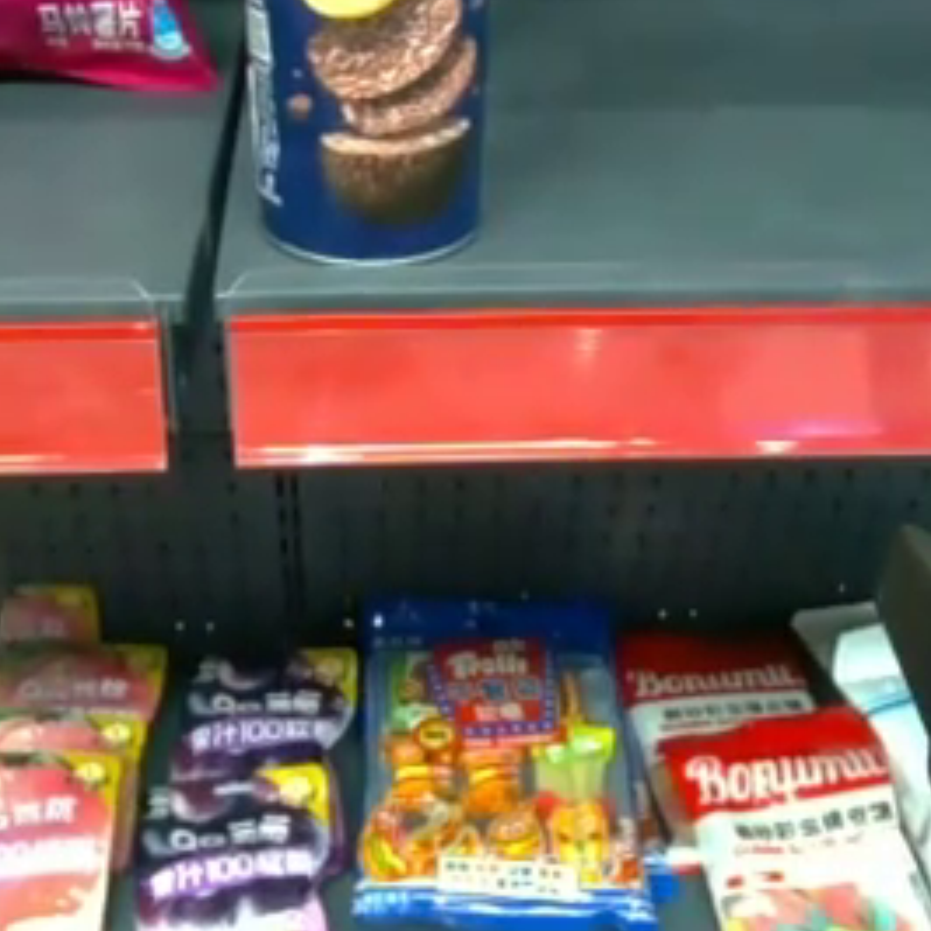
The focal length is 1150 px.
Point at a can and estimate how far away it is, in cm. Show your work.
Pixel: (369, 33)
Opposite edges: (250, 113), (481, 113)
Size in pixels = 481 - 250 = 231 px
Physical size ≈ 6.1 cm
Distance from the camera = focal length * physical size / size in pixels = 1150 * 6.1 / 231 = 30.4 cm
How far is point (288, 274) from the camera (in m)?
0.31
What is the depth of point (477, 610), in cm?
74.5
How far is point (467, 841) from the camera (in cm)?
62.8
